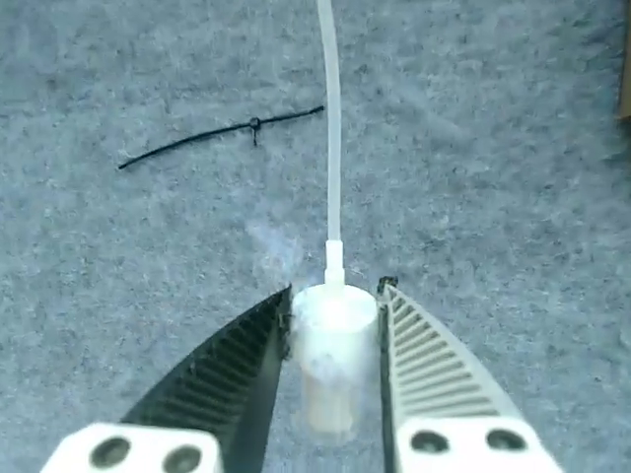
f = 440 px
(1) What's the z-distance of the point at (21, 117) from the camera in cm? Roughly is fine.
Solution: around 24 centimeters
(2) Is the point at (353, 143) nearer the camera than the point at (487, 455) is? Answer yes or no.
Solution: no
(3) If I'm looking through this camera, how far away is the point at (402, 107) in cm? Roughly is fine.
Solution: around 20 centimeters
